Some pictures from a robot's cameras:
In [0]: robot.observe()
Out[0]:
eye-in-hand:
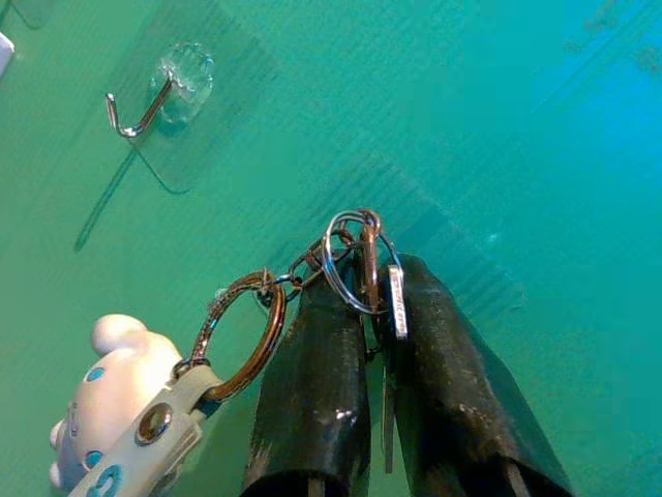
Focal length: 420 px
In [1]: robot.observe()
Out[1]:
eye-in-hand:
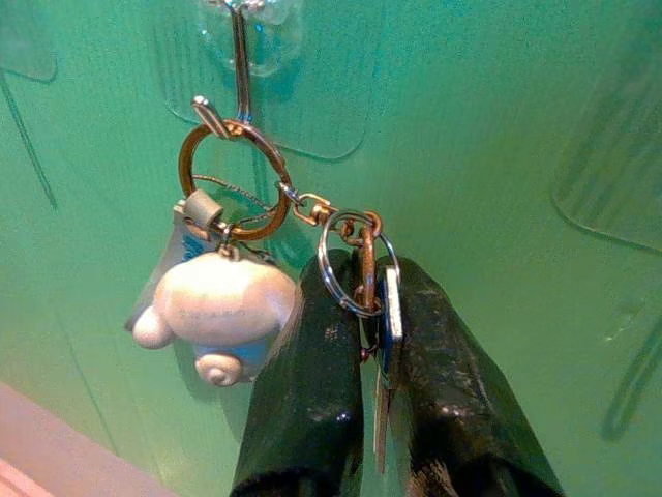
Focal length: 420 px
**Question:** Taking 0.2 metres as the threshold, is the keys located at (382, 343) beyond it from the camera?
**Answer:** no

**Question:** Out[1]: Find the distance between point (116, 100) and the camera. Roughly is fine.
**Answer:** about 0.12 metres

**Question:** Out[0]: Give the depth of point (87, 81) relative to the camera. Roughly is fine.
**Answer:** about 0.17 metres

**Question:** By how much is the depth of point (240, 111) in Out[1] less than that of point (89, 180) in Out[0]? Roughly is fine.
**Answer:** 0.07 metres

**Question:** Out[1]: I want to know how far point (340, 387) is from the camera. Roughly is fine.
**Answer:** about 0.06 metres

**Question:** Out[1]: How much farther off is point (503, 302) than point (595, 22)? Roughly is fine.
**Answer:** about 0.03 metres

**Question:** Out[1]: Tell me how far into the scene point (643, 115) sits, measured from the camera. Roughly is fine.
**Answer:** about 0.07 metres

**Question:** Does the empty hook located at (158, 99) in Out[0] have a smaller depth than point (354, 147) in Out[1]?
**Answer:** no

